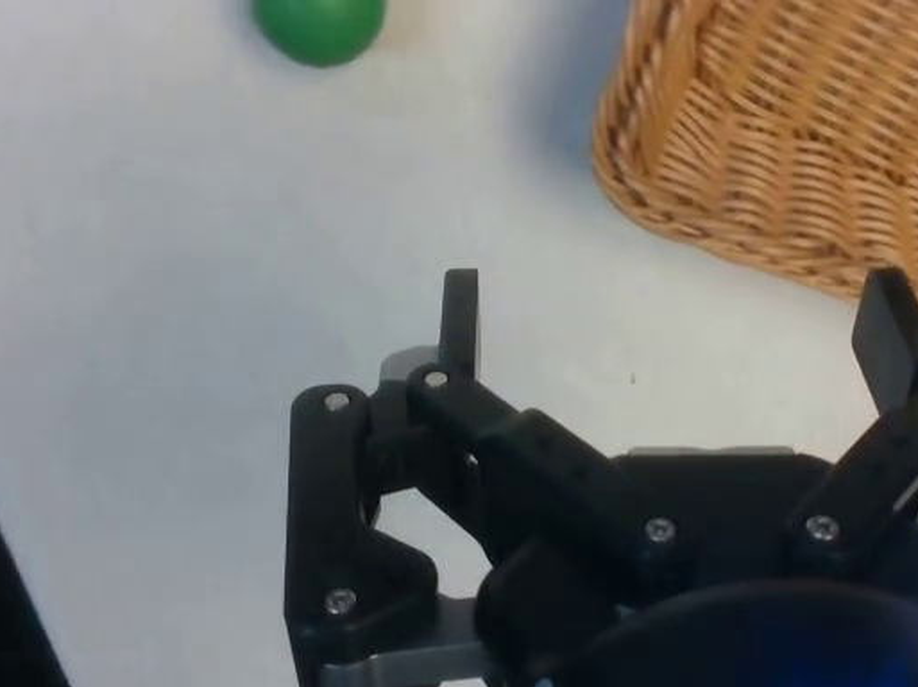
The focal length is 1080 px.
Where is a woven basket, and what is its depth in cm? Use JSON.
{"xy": [815, 142], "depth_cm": 39.6}
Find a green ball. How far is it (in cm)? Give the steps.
Position in the image: (323, 34)
Endpoints: (263, 33), (376, 33)
Span in the image = 376 - 263 = 113 px
Real span ≈ 3.5 cm
Depth = focal length · real span / span in the image = 1080 · 3.5 / 113 = 33.5 cm
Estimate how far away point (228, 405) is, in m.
0.472
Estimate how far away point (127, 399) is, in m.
0.468
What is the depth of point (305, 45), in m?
0.341
